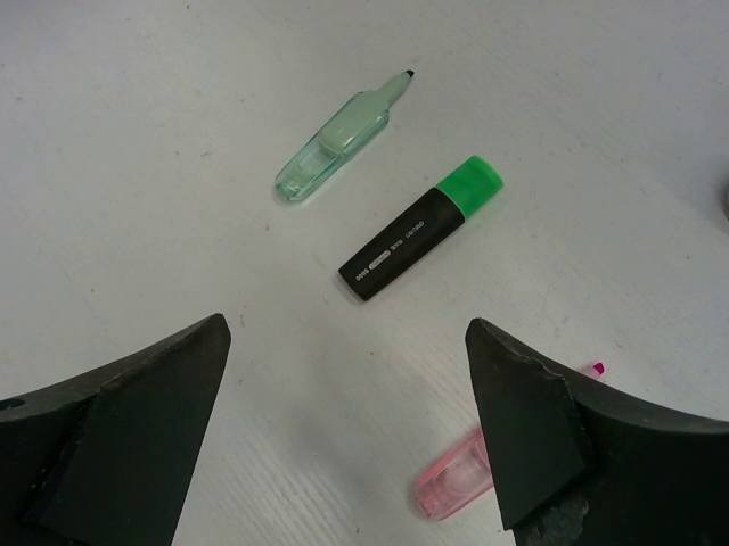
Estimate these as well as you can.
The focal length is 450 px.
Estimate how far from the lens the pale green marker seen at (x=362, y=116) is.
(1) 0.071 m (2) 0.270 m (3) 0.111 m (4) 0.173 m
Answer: 2
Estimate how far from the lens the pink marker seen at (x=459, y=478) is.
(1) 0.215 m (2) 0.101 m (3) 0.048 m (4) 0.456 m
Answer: 1
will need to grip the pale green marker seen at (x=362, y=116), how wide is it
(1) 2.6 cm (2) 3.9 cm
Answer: 1
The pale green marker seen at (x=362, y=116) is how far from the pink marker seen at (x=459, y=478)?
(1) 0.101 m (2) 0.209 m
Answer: 2
